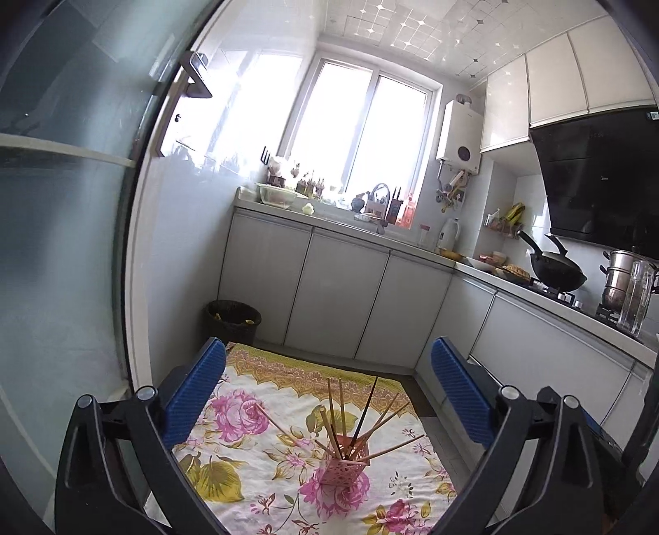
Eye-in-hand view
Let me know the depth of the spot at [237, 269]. around 122cm
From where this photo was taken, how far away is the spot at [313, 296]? around 128cm
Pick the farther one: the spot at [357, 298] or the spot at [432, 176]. the spot at [432, 176]
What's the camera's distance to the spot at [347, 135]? around 177cm
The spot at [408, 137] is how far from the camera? around 179cm
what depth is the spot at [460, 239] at around 172cm
